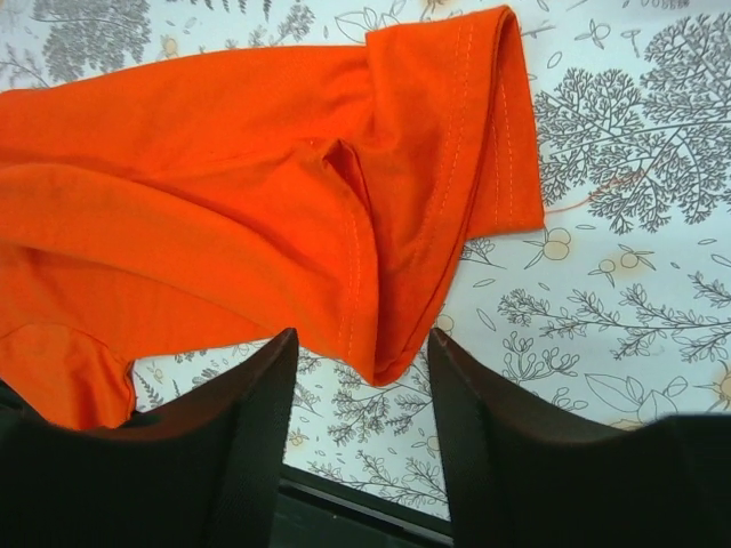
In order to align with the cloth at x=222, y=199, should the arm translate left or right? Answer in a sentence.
In the photo, the cloth at x=222, y=199 is found to the left of the gripper.

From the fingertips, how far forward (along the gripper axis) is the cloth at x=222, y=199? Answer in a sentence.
The axial distance from the jaws to the cloth at x=222, y=199 is 131 millimeters.

